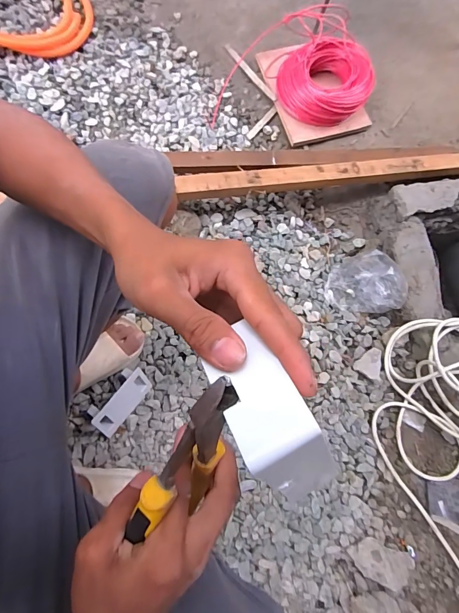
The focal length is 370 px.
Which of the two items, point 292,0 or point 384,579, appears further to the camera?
point 292,0

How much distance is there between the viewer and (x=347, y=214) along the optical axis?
961 millimetres

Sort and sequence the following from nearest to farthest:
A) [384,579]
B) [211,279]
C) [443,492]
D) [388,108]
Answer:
[211,279], [384,579], [443,492], [388,108]

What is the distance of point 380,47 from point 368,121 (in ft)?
0.852

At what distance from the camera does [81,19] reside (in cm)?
106.1

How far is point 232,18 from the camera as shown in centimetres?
110.9

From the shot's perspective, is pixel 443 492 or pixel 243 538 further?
pixel 443 492

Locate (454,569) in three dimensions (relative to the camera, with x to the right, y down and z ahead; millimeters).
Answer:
(439, 513, 719)

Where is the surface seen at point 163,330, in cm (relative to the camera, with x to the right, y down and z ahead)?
(-13.5, 5.0, 75.7)

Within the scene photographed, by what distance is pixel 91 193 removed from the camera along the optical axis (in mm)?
266

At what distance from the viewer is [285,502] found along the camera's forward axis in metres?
0.717

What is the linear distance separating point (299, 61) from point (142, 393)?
859 millimetres

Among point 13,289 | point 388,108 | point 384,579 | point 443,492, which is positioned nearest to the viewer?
point 13,289

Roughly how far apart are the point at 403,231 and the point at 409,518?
62.1cm

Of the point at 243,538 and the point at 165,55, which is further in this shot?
the point at 165,55

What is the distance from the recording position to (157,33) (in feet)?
3.546

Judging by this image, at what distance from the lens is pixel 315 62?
978mm

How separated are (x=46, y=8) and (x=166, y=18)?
334 millimetres

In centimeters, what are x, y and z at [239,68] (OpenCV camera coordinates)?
(2.9, -67.4, 104.7)

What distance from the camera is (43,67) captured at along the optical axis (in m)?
0.972

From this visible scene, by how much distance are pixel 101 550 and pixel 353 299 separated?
77.9 centimetres

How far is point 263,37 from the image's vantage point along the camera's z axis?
1.032 meters

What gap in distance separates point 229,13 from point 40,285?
3.719ft
